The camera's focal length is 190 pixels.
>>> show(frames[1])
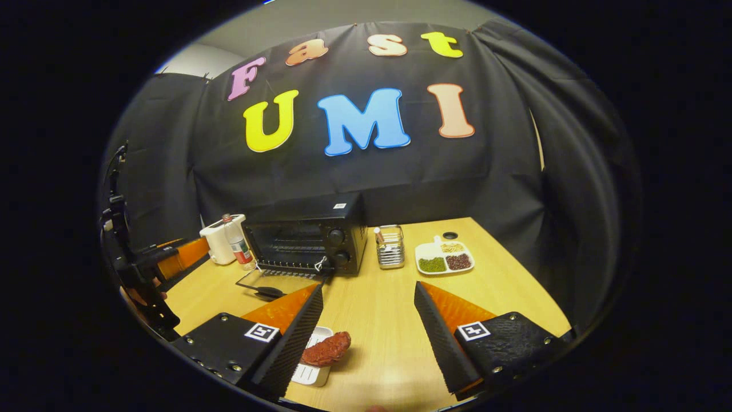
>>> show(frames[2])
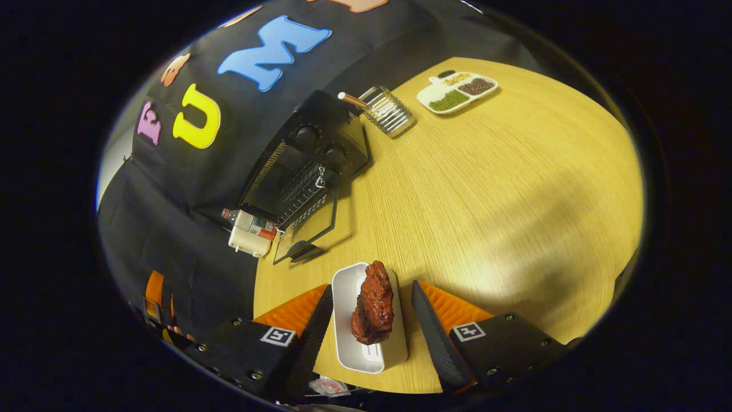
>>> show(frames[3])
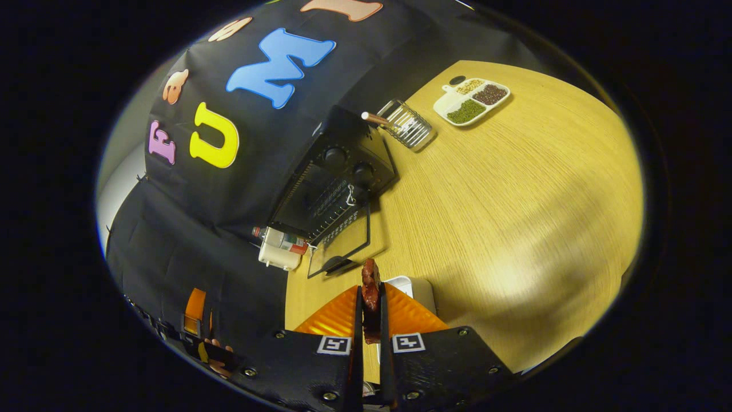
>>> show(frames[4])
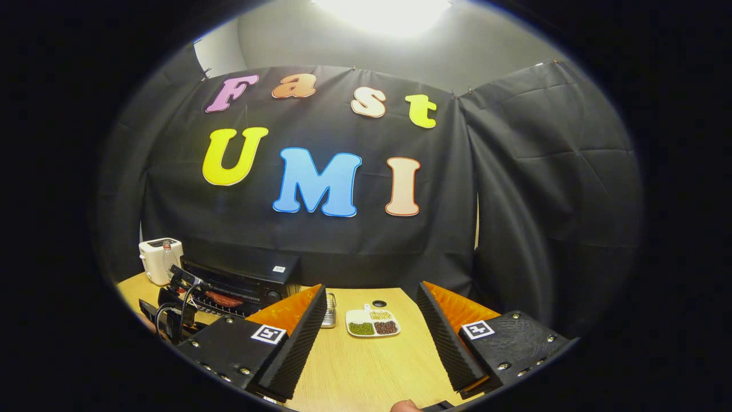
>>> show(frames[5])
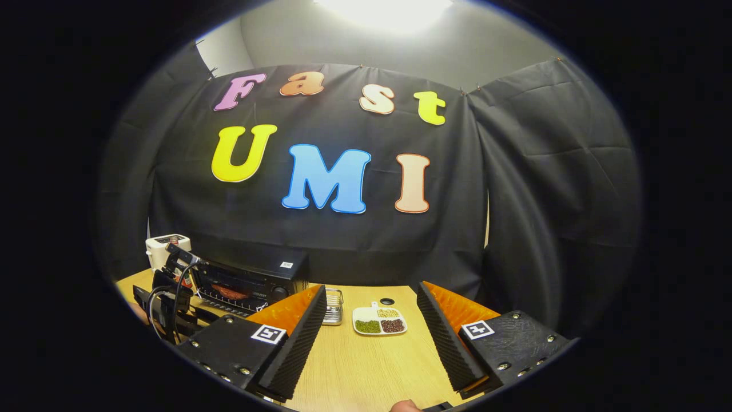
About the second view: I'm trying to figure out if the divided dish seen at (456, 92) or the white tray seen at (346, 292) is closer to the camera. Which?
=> The white tray.
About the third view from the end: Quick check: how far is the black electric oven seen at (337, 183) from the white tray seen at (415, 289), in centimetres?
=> 40.5 cm.
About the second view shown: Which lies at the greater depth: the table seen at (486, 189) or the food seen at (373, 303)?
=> The table.
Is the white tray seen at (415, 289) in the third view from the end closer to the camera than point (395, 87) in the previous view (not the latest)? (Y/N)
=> Y.
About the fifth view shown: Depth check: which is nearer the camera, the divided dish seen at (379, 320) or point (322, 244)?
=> The divided dish seen at (379, 320).
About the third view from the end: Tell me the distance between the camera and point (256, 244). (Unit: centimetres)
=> 101.0 cm.
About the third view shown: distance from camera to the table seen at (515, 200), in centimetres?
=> 16.0 cm.
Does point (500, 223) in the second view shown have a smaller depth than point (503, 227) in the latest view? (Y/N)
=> Y.
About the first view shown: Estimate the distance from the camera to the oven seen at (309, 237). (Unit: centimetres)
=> 58.1 cm.
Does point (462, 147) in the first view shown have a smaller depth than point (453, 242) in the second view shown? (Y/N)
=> N.
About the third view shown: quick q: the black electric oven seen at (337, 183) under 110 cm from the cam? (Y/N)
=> Y.
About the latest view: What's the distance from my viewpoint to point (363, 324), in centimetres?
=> 41.3 cm.
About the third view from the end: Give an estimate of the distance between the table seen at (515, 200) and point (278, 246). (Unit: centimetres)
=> 60.9 cm.
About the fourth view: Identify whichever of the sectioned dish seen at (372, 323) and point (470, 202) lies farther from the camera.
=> Point (470, 202).
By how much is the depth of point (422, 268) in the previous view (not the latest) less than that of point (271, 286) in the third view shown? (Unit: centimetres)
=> 30.3 cm.
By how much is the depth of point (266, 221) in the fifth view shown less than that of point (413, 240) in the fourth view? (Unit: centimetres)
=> 12.5 cm.
